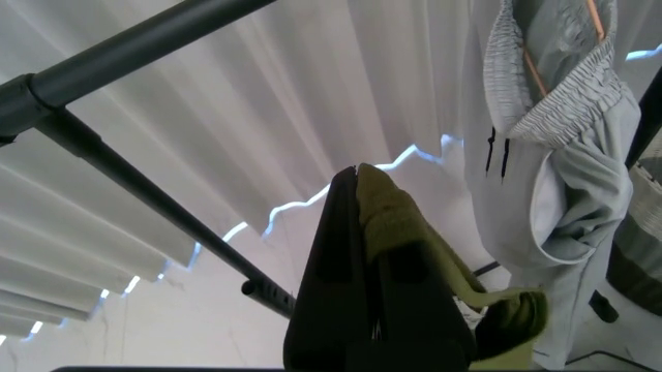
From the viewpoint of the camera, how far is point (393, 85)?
1165 mm

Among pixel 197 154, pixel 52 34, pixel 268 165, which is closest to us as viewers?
pixel 52 34

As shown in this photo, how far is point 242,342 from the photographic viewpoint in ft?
4.116

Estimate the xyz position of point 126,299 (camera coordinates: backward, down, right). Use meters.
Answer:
(-1.519, 0.514, -0.936)

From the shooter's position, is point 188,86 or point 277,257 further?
point 277,257

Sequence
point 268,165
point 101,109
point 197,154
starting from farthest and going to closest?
1. point 268,165
2. point 197,154
3. point 101,109

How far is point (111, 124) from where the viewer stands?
950mm

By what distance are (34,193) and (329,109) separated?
969 mm

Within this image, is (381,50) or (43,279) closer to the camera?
(381,50)

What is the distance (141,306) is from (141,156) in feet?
2.585

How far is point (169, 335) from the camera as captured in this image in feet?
4.456

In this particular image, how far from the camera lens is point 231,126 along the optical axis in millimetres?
1110

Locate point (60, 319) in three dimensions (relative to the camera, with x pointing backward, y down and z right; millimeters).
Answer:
(-1510, 609, -1239)

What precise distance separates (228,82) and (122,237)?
30.80 inches

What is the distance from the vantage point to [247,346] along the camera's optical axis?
4.070 feet

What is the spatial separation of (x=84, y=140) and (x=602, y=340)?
4.241 feet

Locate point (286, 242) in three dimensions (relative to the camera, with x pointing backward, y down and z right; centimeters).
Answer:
(-144.0, 23.6, -19.0)

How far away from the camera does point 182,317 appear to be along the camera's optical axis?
4.546ft

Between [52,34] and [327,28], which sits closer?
[52,34]

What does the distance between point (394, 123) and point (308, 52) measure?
0.477m

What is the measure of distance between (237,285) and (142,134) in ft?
2.333

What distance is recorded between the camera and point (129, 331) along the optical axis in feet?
4.663

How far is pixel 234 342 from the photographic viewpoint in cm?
126.4
